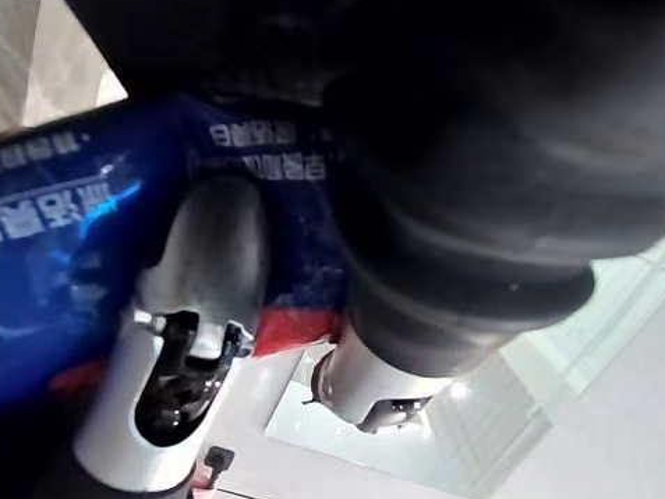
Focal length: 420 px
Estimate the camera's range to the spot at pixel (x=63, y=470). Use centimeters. 8.1 cm
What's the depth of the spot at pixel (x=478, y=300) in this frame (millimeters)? 67 mm
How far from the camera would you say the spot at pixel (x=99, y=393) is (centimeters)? 7.9 cm
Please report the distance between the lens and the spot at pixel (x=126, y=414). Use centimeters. 7.9 cm
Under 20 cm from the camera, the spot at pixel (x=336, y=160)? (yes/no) yes
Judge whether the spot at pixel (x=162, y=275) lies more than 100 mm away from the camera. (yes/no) no
